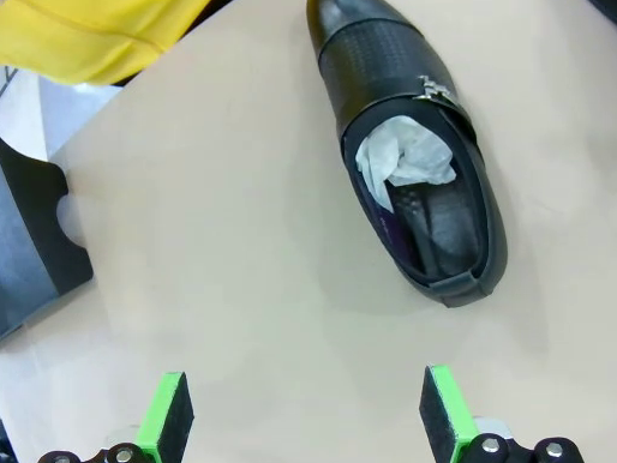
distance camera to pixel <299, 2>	37cm
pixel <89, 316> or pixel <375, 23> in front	Pixel <375, 23>
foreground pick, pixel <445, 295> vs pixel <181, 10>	Pixel <445, 295>
